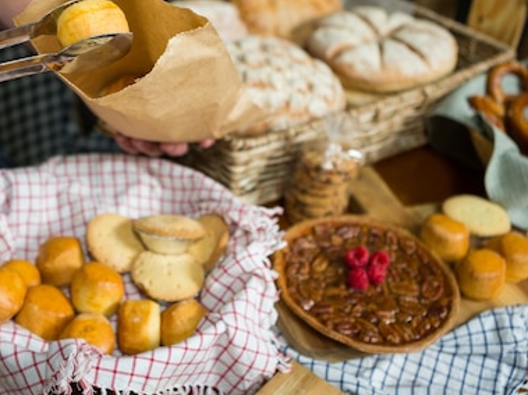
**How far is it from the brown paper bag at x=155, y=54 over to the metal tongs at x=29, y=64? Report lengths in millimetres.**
200 millimetres

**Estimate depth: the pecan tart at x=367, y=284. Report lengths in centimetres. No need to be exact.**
93 centimetres

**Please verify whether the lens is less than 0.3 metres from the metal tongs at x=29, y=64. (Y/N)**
N

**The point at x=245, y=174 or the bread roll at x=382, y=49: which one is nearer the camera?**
the point at x=245, y=174

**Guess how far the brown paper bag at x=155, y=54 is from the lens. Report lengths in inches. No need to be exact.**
38 inches

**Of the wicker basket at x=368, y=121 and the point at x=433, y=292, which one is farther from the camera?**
the wicker basket at x=368, y=121

